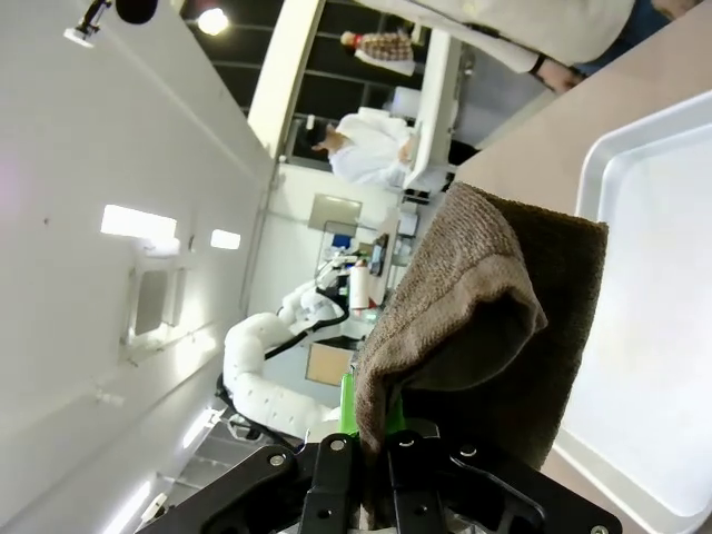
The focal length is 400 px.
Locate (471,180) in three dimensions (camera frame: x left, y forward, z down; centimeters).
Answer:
(-30.2, 102.1, -24.8)

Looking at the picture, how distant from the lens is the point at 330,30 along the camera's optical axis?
6204mm

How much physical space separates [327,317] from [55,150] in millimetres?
1635

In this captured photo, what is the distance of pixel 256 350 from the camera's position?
3.625 ft

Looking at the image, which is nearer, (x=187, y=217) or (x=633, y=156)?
(x=633, y=156)

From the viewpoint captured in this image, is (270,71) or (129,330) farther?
(270,71)

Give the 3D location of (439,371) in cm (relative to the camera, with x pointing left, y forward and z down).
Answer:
(-2.5, 11.8, 2.9)

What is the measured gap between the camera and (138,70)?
2105mm

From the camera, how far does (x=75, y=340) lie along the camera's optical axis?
203.2 cm

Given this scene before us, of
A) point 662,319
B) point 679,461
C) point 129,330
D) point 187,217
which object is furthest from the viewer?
point 187,217

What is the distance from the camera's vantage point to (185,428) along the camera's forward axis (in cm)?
402.3

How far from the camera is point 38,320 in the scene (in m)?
1.660

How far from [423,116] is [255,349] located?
5.317ft

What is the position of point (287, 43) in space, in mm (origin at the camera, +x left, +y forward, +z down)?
(1121, 5856, -3783)

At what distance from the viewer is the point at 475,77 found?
4.019 metres

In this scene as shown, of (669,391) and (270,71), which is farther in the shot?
(270,71)

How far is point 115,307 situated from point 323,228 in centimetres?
400.6

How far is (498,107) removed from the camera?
3202 millimetres

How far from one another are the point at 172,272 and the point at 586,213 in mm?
3509

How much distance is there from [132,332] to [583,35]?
316.6cm

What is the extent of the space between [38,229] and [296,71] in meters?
5.312

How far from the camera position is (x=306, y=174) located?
20.529 feet

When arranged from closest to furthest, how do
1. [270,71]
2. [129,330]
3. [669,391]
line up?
[669,391] → [129,330] → [270,71]
